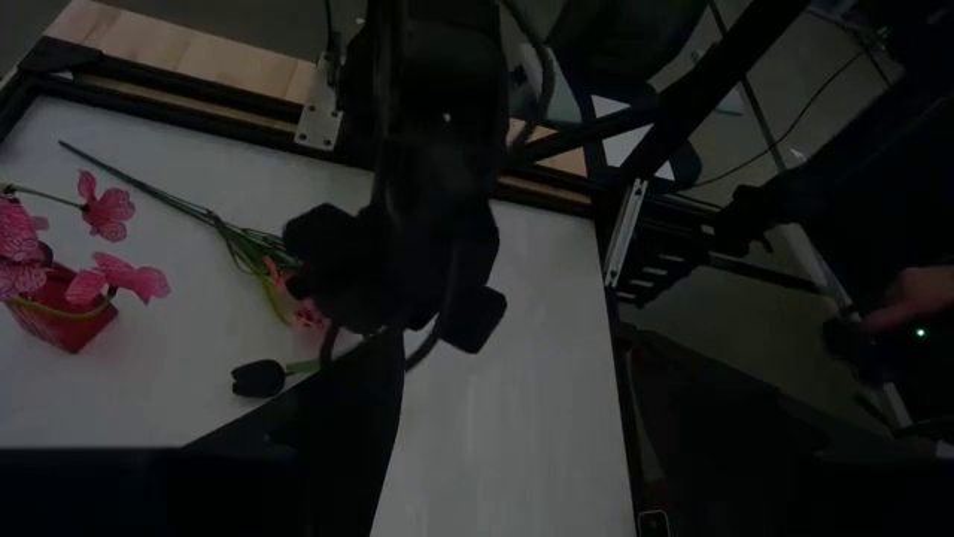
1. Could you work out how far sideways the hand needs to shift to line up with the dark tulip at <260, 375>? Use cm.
left by 21.6
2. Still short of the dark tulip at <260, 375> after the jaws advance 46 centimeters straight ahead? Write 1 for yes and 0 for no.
0
